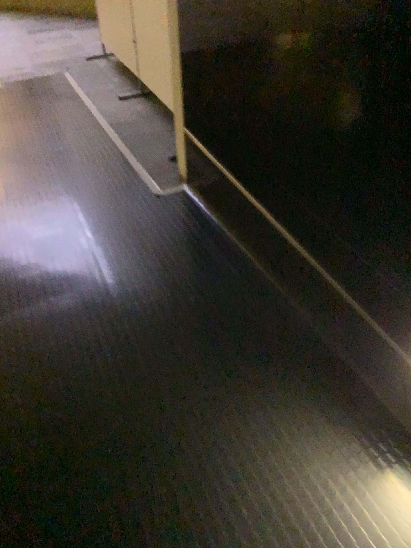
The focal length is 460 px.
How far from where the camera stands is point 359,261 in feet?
4.39

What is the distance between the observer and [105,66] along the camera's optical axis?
4664 mm

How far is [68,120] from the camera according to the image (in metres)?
3.63

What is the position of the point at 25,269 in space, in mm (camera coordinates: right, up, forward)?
(-798, -7, 2041)

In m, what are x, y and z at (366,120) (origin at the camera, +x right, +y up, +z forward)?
(0.40, 0.37, 1.13)

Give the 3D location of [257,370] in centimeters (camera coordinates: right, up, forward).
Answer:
(18, -35, 156)

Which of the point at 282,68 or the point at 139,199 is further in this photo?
the point at 139,199

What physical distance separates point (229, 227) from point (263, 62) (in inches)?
32.2

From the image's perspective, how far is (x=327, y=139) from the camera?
1303 millimetres

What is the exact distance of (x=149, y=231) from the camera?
227 cm

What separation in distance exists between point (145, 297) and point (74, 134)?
1980mm

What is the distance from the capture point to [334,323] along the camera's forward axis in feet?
5.14

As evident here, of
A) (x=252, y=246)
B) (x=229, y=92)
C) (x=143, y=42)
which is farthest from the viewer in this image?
(x=143, y=42)

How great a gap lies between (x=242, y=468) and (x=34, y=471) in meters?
0.60

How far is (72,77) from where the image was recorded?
14.5ft

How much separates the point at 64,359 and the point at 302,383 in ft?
2.74

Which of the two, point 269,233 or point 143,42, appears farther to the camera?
point 143,42

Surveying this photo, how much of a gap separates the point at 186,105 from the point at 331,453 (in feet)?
5.55

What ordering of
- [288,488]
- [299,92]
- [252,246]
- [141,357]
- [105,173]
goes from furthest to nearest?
[105,173] > [252,246] > [141,357] > [299,92] > [288,488]

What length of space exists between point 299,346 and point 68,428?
2.70 ft

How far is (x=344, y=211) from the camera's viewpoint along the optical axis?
4.38 ft

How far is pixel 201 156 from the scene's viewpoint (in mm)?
2275
